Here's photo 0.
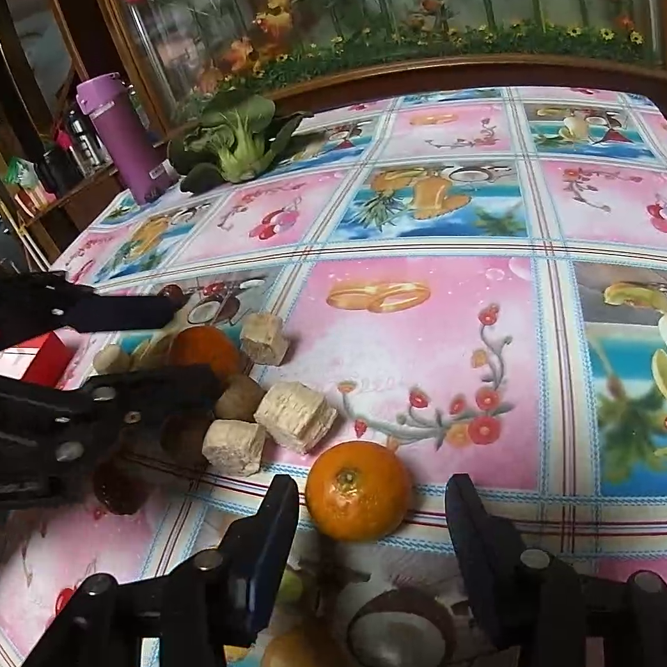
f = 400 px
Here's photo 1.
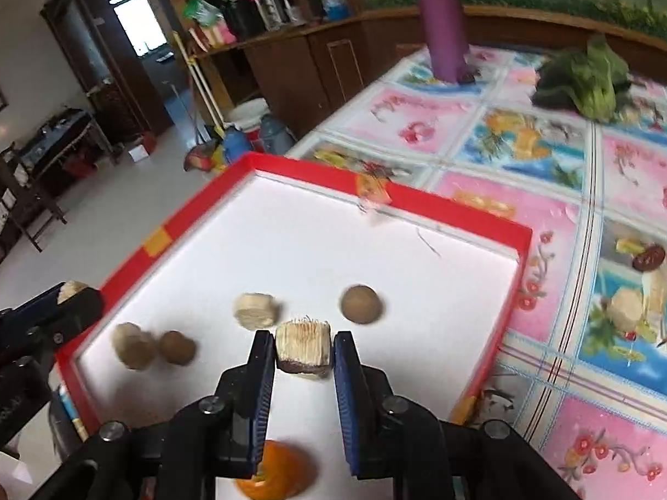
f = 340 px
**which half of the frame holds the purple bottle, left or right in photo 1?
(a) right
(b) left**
a

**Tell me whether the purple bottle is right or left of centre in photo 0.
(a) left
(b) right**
a

